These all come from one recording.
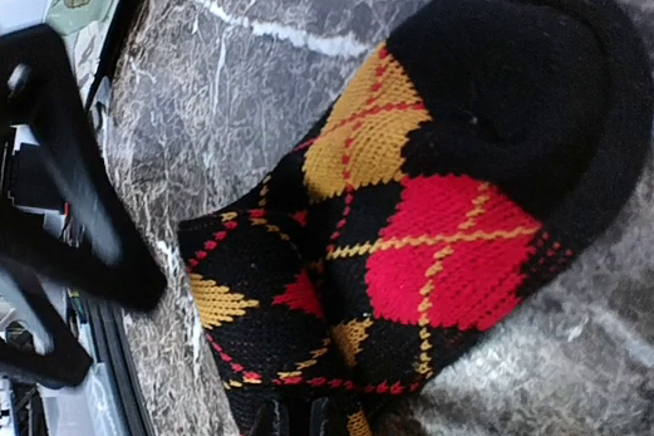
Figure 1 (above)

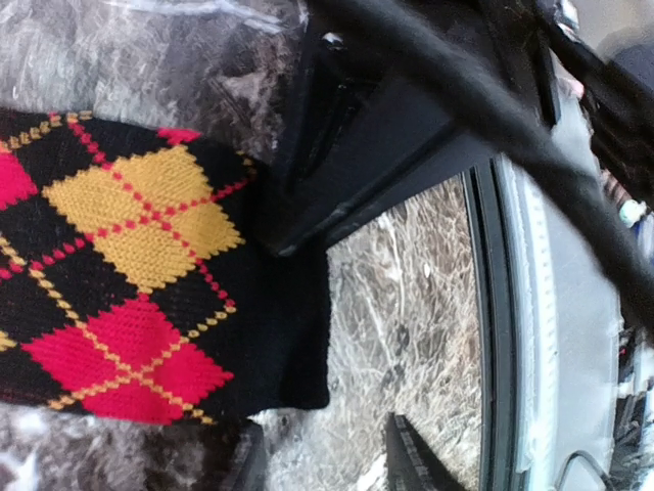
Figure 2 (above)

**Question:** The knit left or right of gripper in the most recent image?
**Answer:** Left

